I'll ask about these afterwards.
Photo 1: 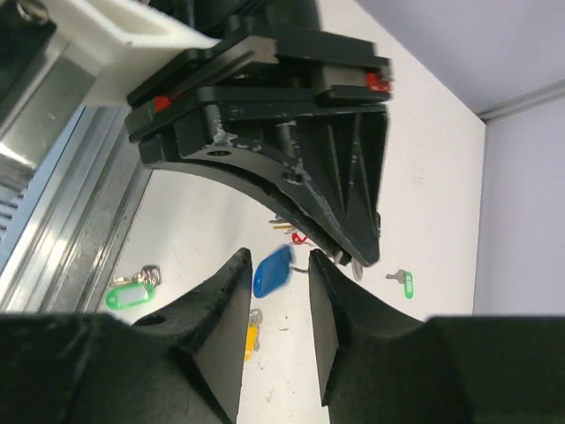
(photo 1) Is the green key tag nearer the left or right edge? left
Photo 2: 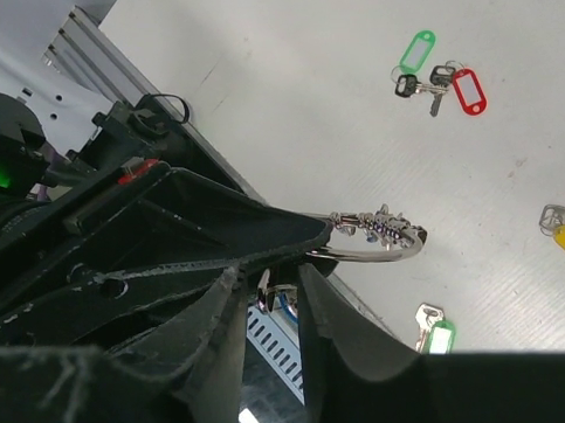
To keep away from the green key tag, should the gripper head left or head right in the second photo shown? left
